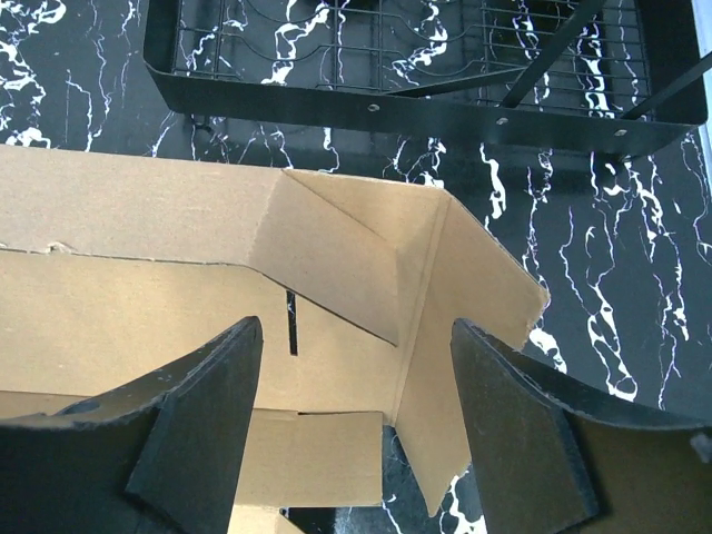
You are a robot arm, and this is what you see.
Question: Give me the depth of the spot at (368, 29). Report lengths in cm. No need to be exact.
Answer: approximately 38 centimetres

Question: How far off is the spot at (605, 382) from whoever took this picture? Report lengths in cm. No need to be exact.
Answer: approximately 34 centimetres

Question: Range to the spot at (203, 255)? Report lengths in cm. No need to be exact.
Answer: approximately 14 centimetres

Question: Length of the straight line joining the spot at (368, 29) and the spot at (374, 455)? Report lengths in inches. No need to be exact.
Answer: approximately 14 inches

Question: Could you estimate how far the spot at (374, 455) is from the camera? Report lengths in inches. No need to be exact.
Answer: approximately 10 inches

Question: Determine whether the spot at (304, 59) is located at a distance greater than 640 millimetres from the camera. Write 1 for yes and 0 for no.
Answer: 0

